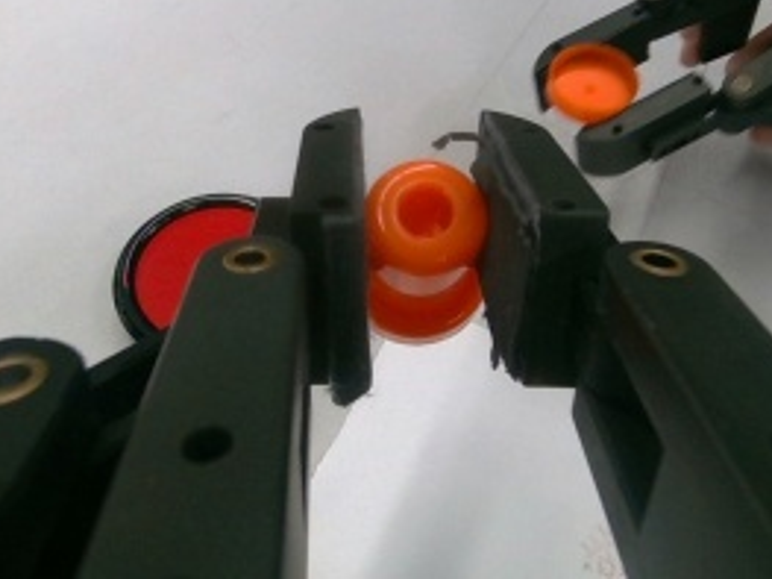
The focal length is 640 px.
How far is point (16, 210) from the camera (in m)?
0.235
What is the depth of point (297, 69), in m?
0.301
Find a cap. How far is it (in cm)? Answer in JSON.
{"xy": [591, 83], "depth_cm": 19.7}
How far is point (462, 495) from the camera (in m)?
0.191
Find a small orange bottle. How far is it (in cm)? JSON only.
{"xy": [427, 239], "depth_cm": 10.2}
